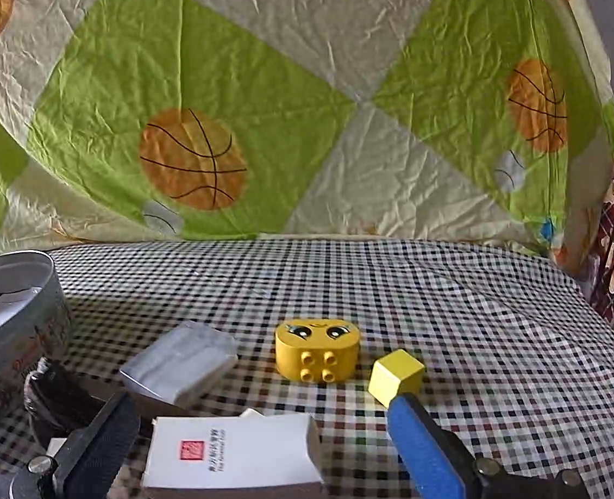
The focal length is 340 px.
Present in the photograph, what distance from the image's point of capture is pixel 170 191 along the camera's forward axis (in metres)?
0.463

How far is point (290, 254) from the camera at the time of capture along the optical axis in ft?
1.513

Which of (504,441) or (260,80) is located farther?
(260,80)

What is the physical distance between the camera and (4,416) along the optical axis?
0.497 ft

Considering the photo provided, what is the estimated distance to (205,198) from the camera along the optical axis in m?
0.472

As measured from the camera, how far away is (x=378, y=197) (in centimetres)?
48.6

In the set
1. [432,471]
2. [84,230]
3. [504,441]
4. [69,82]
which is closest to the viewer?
[432,471]

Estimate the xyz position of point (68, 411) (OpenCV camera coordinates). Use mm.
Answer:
(-130, 85, 132)

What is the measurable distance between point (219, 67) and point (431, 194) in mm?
349

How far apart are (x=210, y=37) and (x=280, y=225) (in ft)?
0.979

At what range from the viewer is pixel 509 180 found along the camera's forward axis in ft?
1.509

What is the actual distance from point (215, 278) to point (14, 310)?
26.4 centimetres

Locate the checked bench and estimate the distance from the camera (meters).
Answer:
(476, 319), 0.319 meters

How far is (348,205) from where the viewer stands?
19.43 inches

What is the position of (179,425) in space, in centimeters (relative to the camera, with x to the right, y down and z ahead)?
(-5.8, 8.1, 13.2)

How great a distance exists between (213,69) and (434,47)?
1.023 feet

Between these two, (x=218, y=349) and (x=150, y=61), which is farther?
(x=150, y=61)

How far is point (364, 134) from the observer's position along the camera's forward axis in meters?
0.446
